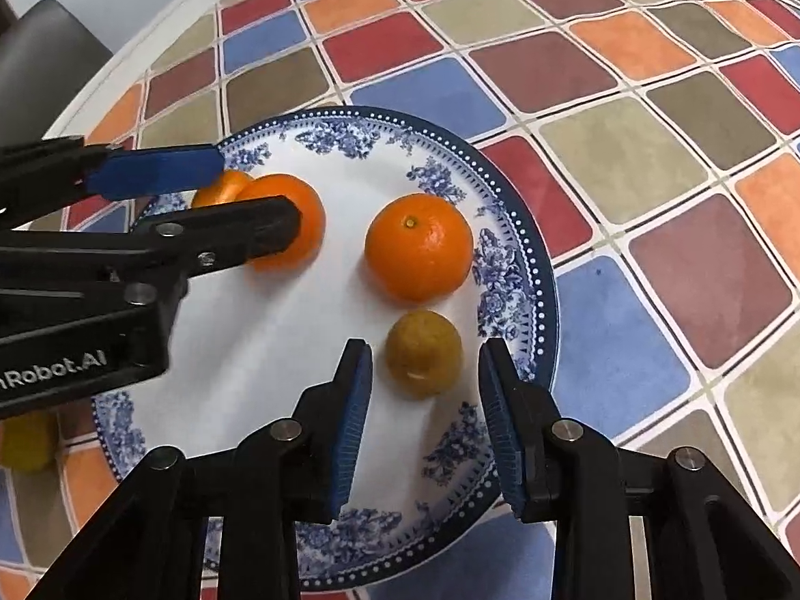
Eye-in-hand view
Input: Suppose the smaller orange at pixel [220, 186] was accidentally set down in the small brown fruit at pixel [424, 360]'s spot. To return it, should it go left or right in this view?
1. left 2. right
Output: 1.
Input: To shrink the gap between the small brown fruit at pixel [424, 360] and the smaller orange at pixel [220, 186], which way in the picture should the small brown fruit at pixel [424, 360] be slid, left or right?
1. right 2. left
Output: 2.
